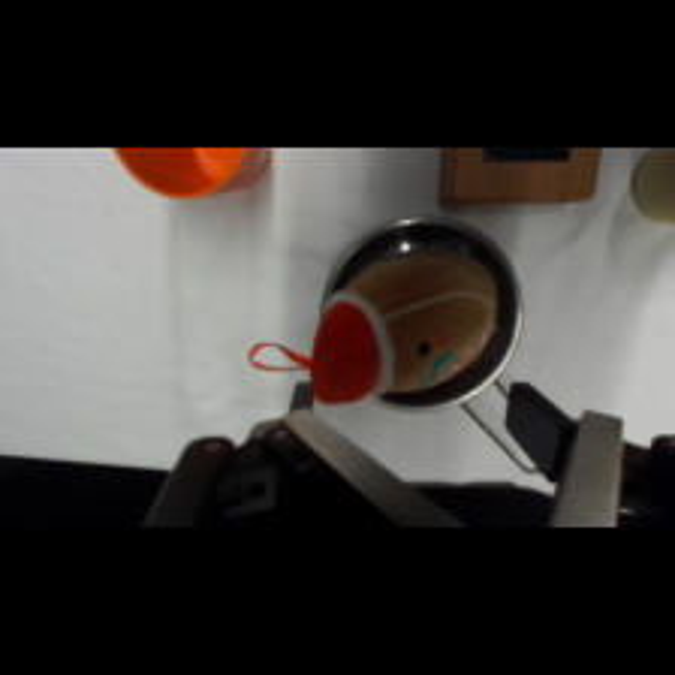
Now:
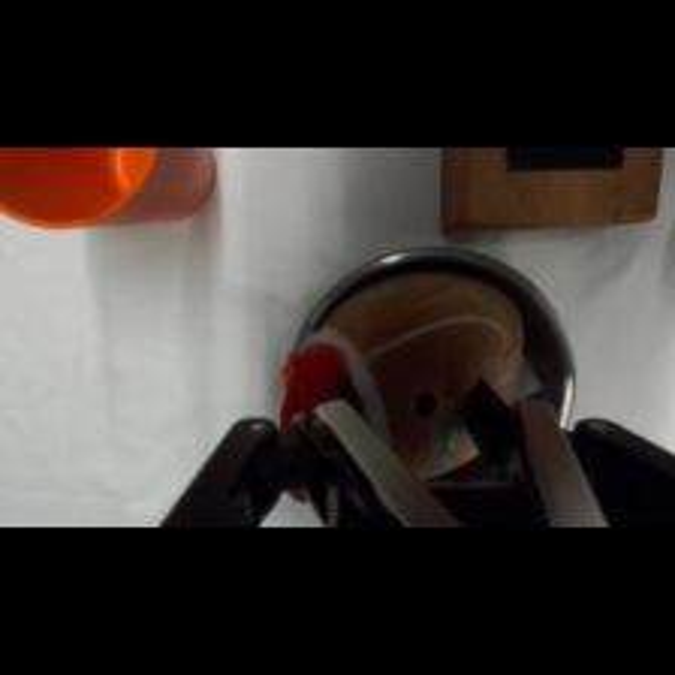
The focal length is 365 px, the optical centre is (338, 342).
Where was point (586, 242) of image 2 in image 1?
[549, 214]
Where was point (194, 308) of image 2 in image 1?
[250, 258]
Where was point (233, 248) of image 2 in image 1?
[280, 212]
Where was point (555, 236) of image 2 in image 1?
[526, 209]
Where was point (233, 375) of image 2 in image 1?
[277, 309]
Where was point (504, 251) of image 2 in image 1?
[486, 220]
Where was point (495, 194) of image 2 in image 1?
[475, 178]
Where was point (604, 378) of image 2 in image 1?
[557, 320]
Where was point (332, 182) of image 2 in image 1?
[357, 162]
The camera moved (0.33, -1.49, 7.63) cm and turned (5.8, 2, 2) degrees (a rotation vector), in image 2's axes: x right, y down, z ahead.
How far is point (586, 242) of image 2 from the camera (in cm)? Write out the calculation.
In image 1: (549, 214)
Lens distortion: small
With the camera's turn undone = (549, 214) rotated by (-5.8, -2, -2) degrees = (523, 250)
Shift in x = 523 − 586 = -63 px
Pixels from centre = 523 − 338 = 185 px
Depth = (focal length × move right − pixels from centre × move ahead) ÷ shift = (365 × 0.33 − 185 × 7.63) ÷ (-63) = (120.45 − 1411.55) ÷ (-63) = -1291.1 ÷ (-63) = 20.5 cm
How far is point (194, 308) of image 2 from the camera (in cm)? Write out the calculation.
In image 1: (250, 258)
Lens distortion: small
With the camera's turn undone = (250, 258) rotated by (-5.8, -2, -2) degrees = (236, 299)
Shift in x = 236 − 194 = 42 px
Pixels from centre = 236 − 338 = -102 px
Depth = (focal length × move right − pixels from centre × move ahead) ÷ shift = (365 × 0.33 − (-102) × 7.63) ÷ 42 = (120.45 − (-778.26)) ÷ 42 = 898.71 ÷ 42 = 21.4 cm
